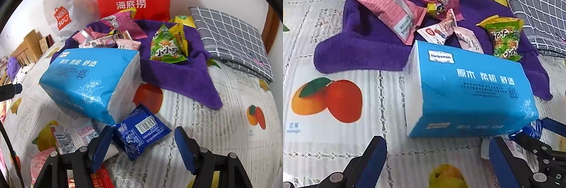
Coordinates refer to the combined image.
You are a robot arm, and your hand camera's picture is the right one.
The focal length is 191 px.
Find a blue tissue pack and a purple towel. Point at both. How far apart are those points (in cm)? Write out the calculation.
Blue tissue pack: at (466, 89), depth ≈ 18.1 cm
Purple towel: at (366, 42), depth ≈ 19.6 cm
Gap across the image ≈ 11.7 cm
Depth gap = 19.6 − 18.1 = 1.5 cm
Straight-line distance = √(gap across the image² + depth gap²) = √(11.7² + 1.5²) = 11.8 cm
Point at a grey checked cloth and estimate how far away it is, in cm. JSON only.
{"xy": [537, 11], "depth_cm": 45.7}
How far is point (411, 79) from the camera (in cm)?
19.6
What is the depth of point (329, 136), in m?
0.162
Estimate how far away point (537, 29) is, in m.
0.415
